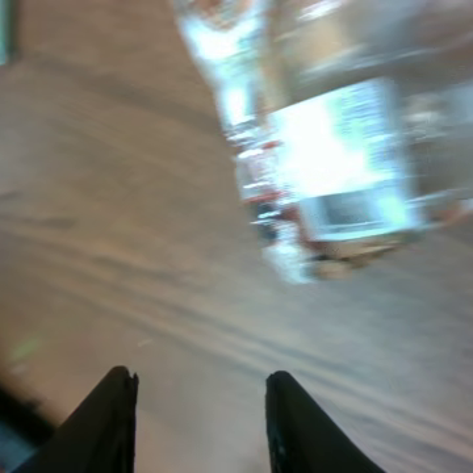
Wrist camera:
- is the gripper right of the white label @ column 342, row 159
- no
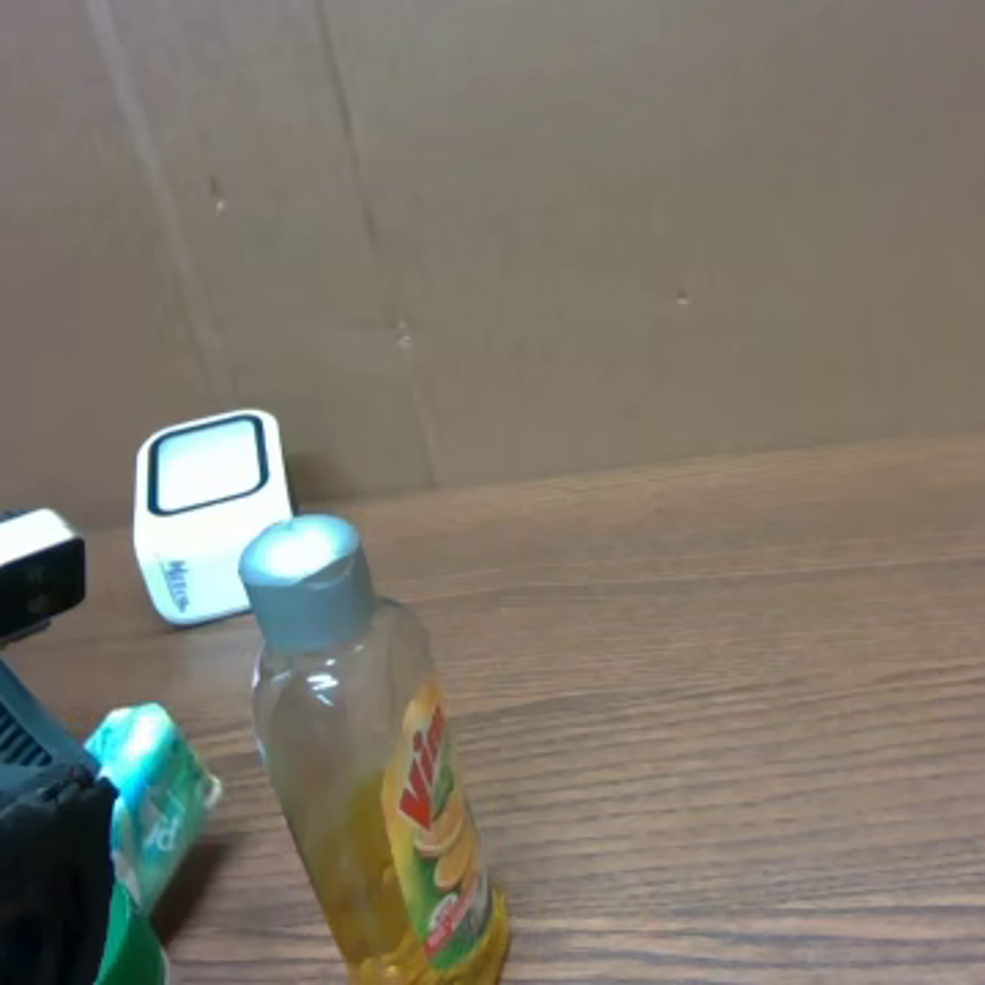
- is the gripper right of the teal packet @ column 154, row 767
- yes
